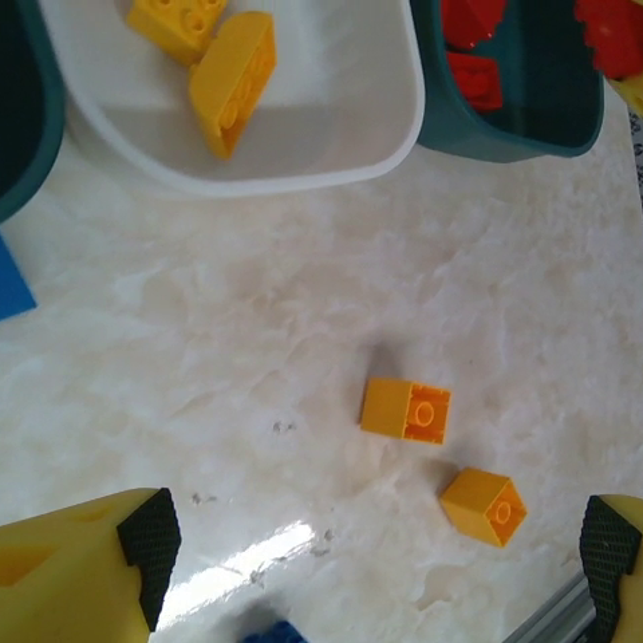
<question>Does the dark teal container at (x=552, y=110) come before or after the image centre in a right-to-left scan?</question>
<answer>before</answer>
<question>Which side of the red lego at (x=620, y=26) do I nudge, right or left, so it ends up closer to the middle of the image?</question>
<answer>right</answer>
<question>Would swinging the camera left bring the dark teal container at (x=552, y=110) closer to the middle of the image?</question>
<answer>no</answer>
